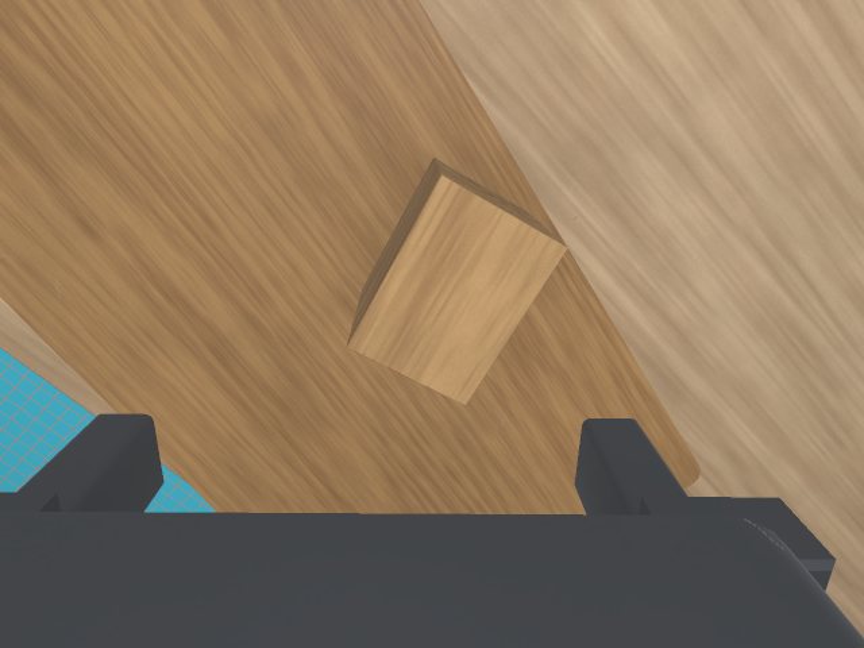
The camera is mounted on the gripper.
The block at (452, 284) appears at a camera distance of 8 in.
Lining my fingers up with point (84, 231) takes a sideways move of 5 in to the left.
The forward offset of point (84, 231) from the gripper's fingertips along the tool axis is 6 in.
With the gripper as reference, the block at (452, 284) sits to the right.
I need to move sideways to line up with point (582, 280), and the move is 3 in to the right.
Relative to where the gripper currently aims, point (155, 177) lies 4 in to the left and 2 in up.
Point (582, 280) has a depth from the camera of 10 in.
